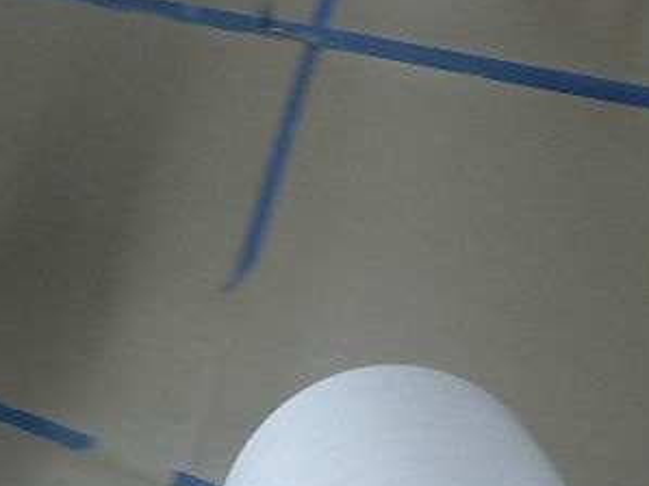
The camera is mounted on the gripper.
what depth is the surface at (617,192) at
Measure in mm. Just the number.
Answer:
449
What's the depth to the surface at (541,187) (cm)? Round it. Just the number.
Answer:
46
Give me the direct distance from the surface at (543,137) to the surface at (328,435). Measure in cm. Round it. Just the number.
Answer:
33
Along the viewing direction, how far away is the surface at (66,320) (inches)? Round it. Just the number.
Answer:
22
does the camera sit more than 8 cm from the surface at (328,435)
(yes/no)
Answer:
Yes
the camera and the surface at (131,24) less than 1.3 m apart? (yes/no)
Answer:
Yes
